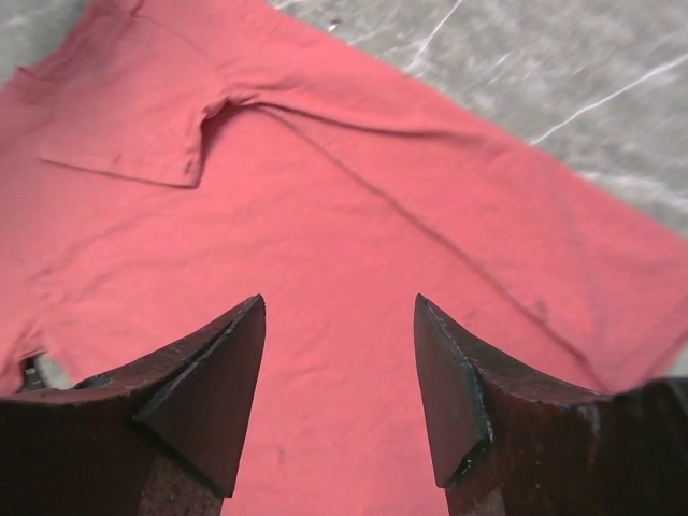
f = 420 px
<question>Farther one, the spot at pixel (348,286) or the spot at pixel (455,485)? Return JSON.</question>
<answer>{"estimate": "spot at pixel (348,286)"}</answer>
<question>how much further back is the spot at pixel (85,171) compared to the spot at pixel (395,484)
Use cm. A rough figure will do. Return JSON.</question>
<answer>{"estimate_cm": 12}</answer>
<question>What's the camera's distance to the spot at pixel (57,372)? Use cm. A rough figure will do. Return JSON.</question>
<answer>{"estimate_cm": 38}</answer>
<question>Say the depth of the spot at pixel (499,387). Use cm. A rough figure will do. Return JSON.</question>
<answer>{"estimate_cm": 7}</answer>
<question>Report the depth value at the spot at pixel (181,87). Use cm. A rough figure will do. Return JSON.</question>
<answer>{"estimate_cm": 41}</answer>
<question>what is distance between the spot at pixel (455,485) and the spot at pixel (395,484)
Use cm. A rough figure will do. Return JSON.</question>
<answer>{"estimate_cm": 24}</answer>
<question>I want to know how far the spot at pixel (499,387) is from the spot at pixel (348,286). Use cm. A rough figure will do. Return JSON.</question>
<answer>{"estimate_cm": 26}</answer>
